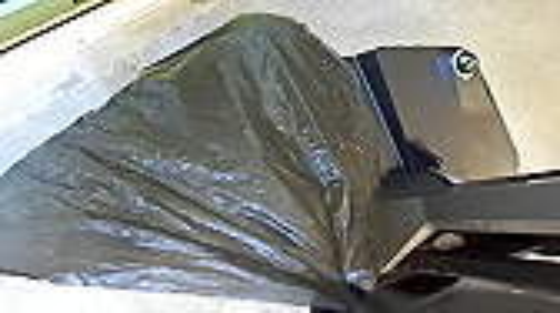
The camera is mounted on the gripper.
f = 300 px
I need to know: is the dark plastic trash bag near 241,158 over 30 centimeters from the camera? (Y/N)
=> N
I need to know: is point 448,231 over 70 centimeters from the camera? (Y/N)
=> N
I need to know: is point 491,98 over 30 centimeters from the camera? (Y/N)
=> Y
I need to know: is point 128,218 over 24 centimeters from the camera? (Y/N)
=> N
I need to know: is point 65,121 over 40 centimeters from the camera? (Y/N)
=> Y
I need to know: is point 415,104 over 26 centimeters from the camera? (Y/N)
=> Y
